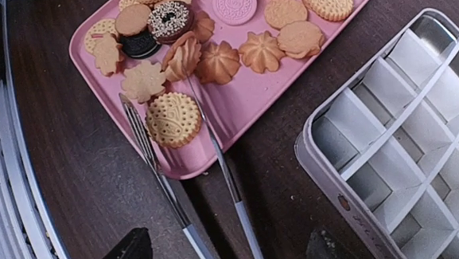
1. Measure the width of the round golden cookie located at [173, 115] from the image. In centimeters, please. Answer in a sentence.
The round golden cookie located at [173, 115] measures 4.7 centimeters across.
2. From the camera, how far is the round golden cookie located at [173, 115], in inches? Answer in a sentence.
The z-distance from the camera to the round golden cookie located at [173, 115] is 8.6 inches.
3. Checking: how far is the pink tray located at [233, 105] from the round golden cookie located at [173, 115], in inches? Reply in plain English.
Straight-line distance, the pink tray located at [233, 105] to the round golden cookie located at [173, 115]: 2.0 inches.
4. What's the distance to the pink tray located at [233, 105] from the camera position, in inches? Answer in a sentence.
The pink tray located at [233, 105] sits 9.0 inches from the camera.
